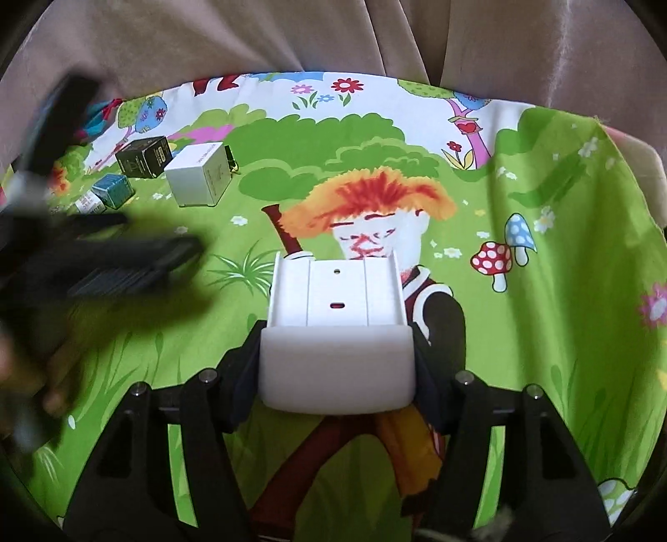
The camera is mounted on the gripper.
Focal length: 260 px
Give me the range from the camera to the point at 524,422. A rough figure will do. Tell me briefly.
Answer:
Roughly 2 inches.
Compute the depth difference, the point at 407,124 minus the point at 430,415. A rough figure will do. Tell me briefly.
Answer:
I'd say 7 inches.
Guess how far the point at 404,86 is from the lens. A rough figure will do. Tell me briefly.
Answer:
Around 11 inches.
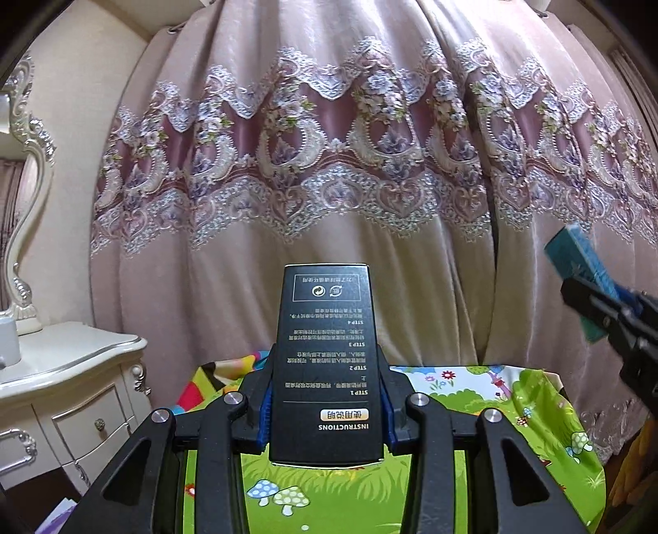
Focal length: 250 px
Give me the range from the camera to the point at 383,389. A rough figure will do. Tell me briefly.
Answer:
Roughly 3 inches.
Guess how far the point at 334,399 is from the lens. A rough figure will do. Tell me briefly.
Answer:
Around 3 inches.
